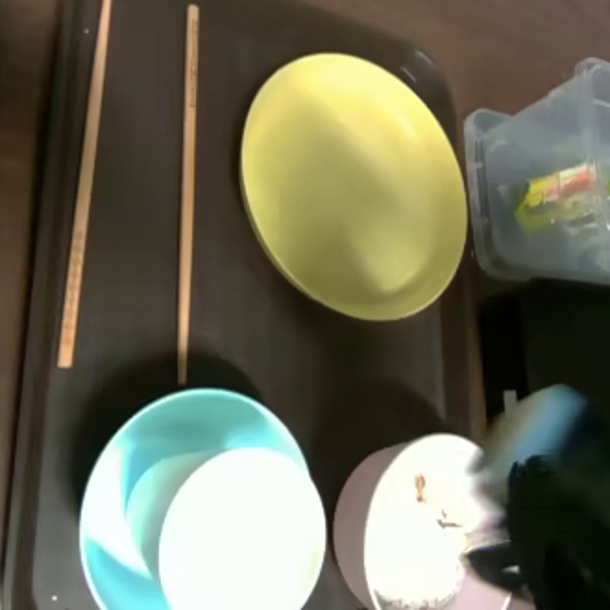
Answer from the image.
Along the camera's viewing axis, the white bowl near 239,527 is 24.7cm out.
Lining my fingers up with the white bowl near 239,527 takes a sideways move of 0.6cm right.
In the end effector frame, the vertical misalignment between the approach axis and the white bowl near 239,527 is 12.9cm down.
